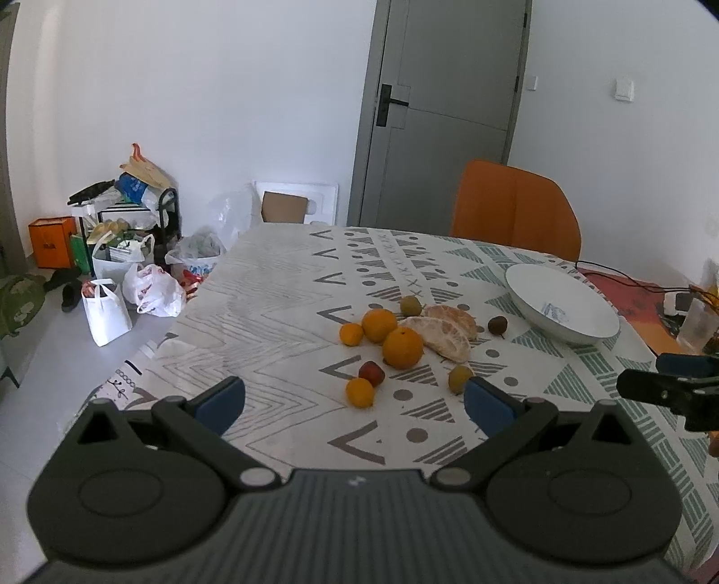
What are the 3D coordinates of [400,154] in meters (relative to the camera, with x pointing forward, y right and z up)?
(1.663, 0.231, 0.785)

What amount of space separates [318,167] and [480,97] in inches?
39.11

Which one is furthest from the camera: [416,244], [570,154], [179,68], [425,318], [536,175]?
[179,68]

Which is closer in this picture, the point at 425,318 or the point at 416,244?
the point at 425,318

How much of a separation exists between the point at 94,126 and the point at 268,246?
1.90 metres

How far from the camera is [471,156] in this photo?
168.7cm

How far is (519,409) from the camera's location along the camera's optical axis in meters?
0.09

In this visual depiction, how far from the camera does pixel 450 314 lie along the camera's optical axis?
0.39 metres

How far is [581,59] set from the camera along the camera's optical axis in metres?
0.94

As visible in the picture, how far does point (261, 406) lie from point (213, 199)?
62.48 inches

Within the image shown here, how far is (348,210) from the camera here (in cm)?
181.7

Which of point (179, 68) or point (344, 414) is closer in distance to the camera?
point (344, 414)

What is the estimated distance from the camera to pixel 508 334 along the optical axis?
15.57 inches

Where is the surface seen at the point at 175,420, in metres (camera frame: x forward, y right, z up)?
(0.077, -0.049, -0.032)

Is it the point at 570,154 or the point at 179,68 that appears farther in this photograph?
the point at 179,68

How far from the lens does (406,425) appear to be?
26.7 centimetres

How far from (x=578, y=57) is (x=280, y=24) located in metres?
1.46

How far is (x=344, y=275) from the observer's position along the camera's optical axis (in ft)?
1.53

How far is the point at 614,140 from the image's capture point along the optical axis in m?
0.89

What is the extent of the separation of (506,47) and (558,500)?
82.85 inches

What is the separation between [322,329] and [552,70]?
5.810 feet

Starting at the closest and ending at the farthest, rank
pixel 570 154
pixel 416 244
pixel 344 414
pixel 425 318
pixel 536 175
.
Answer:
1. pixel 344 414
2. pixel 425 318
3. pixel 416 244
4. pixel 536 175
5. pixel 570 154

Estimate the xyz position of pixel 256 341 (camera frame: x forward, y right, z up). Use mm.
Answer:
(330, -102, -42)
